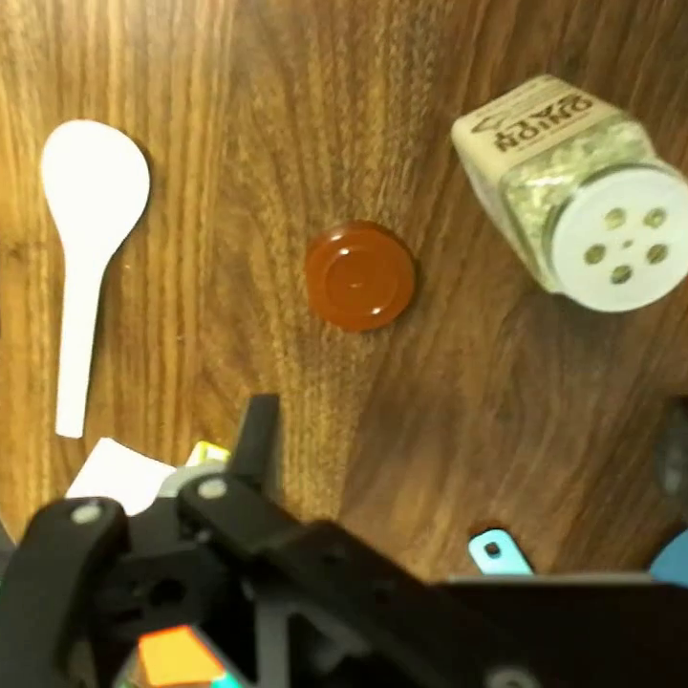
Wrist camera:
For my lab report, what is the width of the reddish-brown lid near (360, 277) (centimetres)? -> 4.4 cm
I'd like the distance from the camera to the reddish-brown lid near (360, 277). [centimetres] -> 28.1 cm
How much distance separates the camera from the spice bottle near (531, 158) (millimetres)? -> 201 mm
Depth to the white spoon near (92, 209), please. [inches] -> 10.5 in
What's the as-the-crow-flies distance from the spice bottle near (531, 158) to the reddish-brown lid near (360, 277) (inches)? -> 3.8 in
